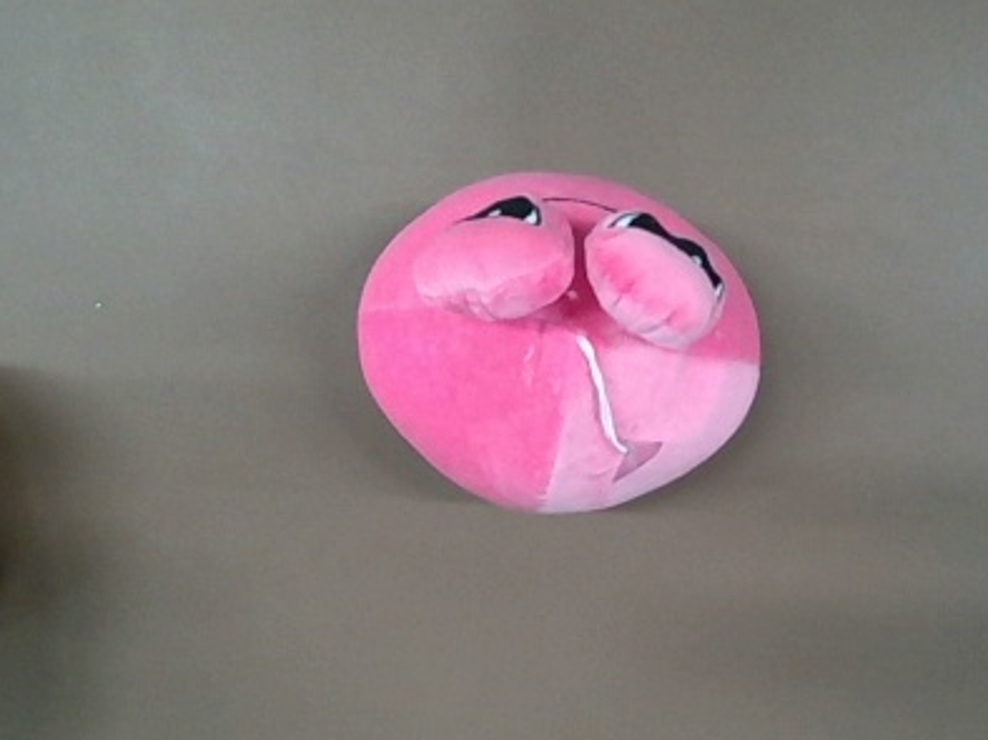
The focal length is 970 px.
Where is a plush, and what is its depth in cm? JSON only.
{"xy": [562, 337], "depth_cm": 38.1}
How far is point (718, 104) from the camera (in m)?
0.496
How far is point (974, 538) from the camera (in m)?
0.532
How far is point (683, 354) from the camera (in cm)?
40.2
